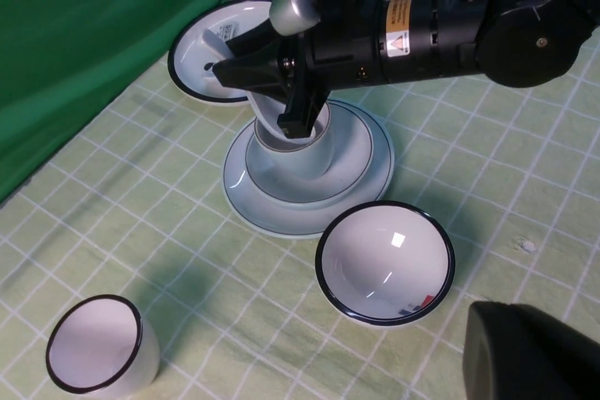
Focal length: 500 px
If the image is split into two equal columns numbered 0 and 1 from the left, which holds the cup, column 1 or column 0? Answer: column 0
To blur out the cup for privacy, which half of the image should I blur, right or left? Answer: left
